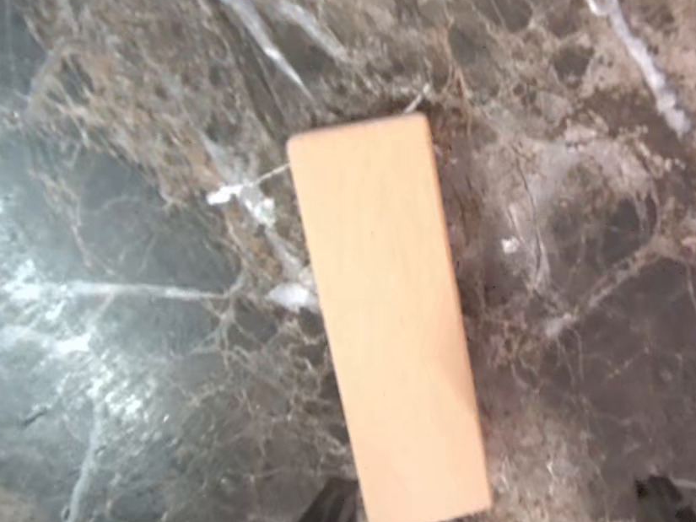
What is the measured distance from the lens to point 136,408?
6.08 inches

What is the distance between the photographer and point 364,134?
119mm

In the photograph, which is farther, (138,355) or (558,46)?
(138,355)

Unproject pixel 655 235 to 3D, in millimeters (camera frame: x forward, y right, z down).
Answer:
(133, 79, -5)

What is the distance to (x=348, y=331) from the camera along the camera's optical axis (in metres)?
0.13

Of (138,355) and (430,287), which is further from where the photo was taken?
(138,355)

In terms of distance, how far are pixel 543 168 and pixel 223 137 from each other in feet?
0.24

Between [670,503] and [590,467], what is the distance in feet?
0.25

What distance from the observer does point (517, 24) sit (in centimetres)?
12.2

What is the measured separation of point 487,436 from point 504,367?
18 mm

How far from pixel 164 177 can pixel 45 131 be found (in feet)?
0.08

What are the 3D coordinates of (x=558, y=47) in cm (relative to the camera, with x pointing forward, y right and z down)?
(12.3, 4.9, -4.7)

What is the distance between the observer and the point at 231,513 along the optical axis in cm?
16.1

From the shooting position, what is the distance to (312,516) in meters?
0.09

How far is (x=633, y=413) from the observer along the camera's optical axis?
146 millimetres

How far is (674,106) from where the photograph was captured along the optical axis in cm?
12.3

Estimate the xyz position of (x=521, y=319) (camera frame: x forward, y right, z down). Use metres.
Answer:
(0.141, 0.044, 0.014)

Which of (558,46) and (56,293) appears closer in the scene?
(558,46)

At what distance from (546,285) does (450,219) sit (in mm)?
30

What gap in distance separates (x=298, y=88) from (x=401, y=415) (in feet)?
0.23

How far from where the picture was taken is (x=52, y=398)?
0.508ft
